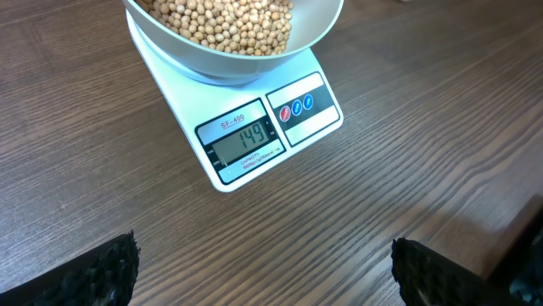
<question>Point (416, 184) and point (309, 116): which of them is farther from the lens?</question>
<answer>point (416, 184)</answer>
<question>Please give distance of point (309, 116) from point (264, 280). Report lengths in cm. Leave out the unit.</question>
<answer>15.9</answer>
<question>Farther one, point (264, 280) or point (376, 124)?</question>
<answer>point (376, 124)</answer>
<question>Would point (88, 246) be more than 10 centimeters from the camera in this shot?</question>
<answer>Yes.</answer>
